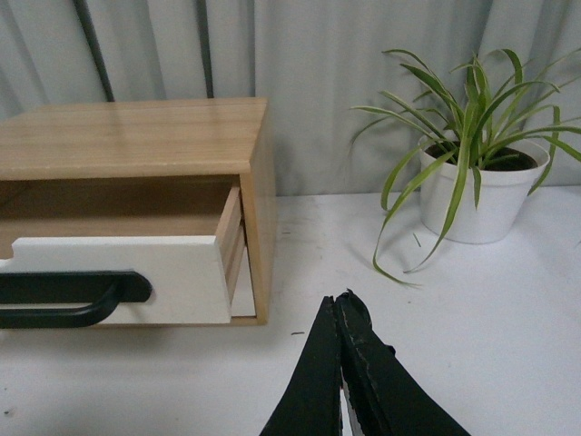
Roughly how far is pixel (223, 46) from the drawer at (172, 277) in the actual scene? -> 42.4 centimetres
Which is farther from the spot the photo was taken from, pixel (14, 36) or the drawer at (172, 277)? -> pixel (14, 36)
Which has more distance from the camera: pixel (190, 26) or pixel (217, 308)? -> pixel (190, 26)
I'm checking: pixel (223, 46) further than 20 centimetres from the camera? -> yes
